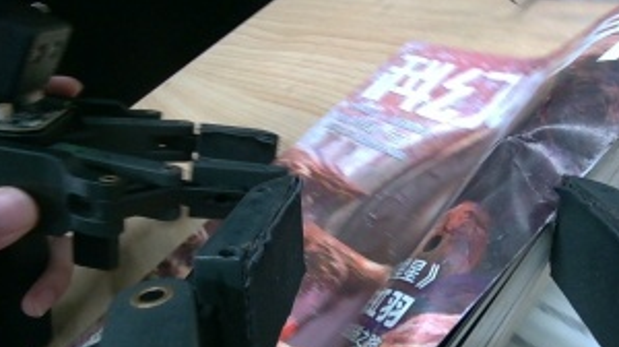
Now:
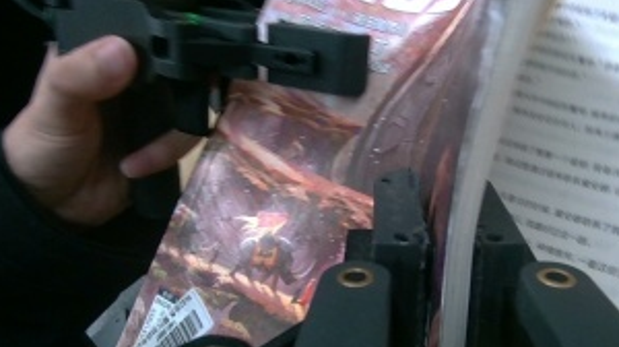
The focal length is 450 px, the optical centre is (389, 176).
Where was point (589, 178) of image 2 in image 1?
hidden
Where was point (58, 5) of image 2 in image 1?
moved
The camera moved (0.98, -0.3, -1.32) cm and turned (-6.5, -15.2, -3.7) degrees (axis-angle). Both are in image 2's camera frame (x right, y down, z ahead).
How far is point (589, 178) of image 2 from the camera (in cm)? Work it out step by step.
Same point in image 1: hidden, so can't triangulate
Estimated depth ~ 17.0 cm
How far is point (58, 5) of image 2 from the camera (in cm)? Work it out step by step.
Same point in image 1: it moved, so can't triangulate
Estimated depth ~ 16.6 cm
